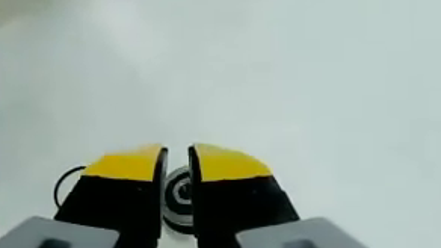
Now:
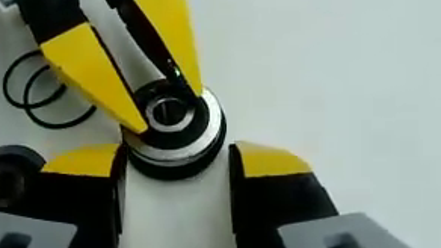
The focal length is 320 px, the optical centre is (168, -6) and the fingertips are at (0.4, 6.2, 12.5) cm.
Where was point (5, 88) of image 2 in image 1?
[55, 196]
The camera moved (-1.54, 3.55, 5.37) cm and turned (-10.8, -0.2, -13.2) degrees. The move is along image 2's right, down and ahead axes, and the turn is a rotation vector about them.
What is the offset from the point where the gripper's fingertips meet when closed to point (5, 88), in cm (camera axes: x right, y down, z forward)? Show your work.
In image 1: (55, 196)
Lens distortion: too large to triangulate
Depth ~ 15.9 cm
Right of the camera ~ -9.2 cm
Down from the camera ~ 5.3 cm
Offset = (right, down, depth) - fingertips = (-9.2, 5.3, 15.9) - (0.4, 6.2, 12.5) = (-9.6, -0.9, 3.4) cm
Between the fingers? no
